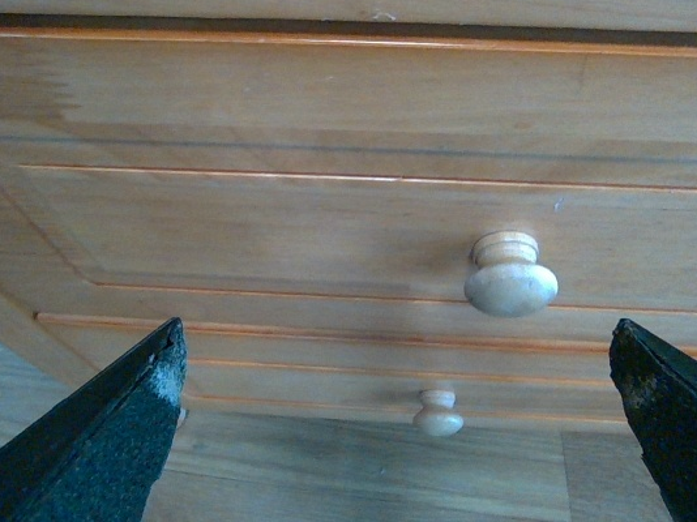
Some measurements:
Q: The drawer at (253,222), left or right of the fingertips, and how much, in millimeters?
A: Left: 34 mm
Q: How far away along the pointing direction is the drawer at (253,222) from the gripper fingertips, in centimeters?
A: 5.1 cm
